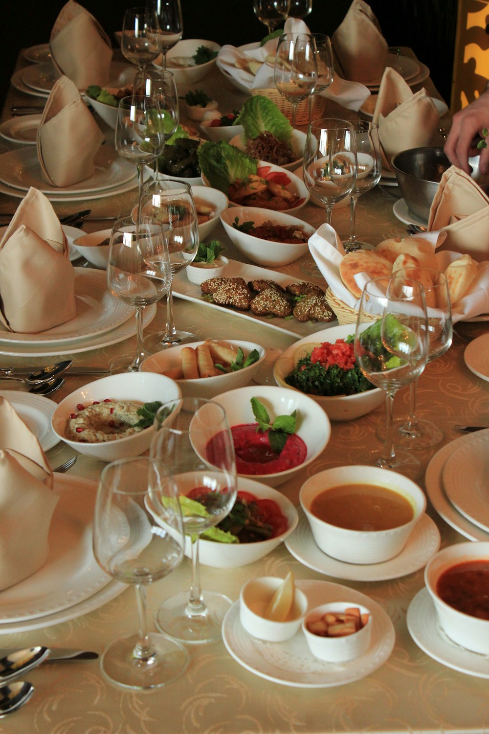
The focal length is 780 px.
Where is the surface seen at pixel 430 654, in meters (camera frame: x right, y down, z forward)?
(0.21, 0.32, 0.87)

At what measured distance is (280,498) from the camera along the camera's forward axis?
3.46ft

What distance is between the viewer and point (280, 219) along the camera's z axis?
2039mm

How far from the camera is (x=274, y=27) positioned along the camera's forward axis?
11.0 feet

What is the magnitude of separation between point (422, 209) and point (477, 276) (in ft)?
1.71

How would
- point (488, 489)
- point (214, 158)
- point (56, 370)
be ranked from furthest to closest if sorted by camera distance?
point (214, 158)
point (56, 370)
point (488, 489)

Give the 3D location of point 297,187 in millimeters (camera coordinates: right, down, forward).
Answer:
(152, -518, 2250)

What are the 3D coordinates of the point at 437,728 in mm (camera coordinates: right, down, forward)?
(200, 375, 808)

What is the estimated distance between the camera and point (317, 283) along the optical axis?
5.98ft

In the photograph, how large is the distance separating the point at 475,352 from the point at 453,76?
13.1 feet

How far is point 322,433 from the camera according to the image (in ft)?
4.06

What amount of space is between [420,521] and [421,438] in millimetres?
265

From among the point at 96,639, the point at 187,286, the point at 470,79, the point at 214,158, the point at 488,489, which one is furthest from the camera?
the point at 470,79

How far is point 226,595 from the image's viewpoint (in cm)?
98

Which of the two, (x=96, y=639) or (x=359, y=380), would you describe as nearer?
(x=96, y=639)

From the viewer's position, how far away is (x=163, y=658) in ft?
2.91

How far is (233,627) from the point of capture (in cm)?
90

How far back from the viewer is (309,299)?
165 cm

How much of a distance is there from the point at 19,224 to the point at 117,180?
0.73m

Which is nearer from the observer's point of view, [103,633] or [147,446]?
[103,633]

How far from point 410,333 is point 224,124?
1731 millimetres

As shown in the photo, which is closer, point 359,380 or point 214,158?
point 359,380

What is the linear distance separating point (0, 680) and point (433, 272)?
3.07ft
